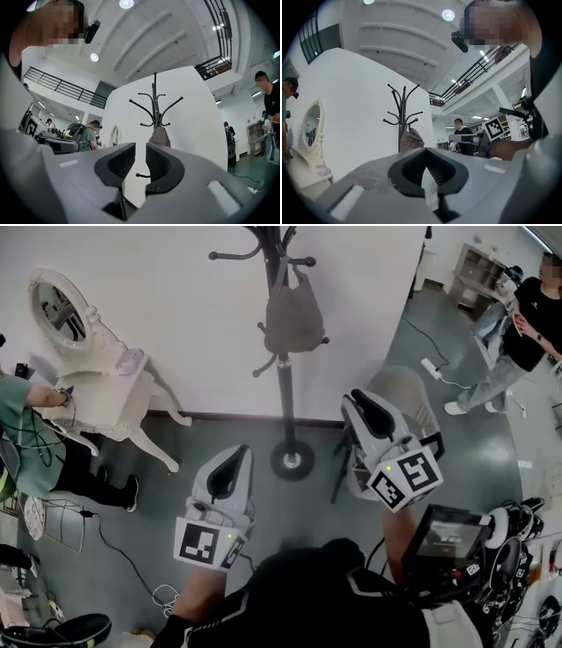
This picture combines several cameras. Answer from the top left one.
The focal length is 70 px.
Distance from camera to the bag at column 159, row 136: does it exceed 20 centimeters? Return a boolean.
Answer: True
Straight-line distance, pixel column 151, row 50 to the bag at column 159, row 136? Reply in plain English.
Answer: The distance from pixel column 151, row 50 to the bag at column 159, row 136 is 491 centimeters.
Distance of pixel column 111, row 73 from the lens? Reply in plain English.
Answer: The camera sees pixel column 111, row 73 at a depth of 485 centimeters.
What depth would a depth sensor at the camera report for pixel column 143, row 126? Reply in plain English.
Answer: Judging by eye, pixel column 143, row 126 is 91 centimeters from the camera.
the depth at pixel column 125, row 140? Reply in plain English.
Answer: The image puts pixel column 125, row 140 at a depth of 111 centimeters.
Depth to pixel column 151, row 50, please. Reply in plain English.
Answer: The distance from the camera to pixel column 151, row 50 is 325 centimeters.
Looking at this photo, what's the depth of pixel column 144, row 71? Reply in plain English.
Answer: In camera coordinates, pixel column 144, row 71 has a depth of 458 centimeters.
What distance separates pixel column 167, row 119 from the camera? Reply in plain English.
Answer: Pixel column 167, row 119 is at a depth of 66 centimeters.
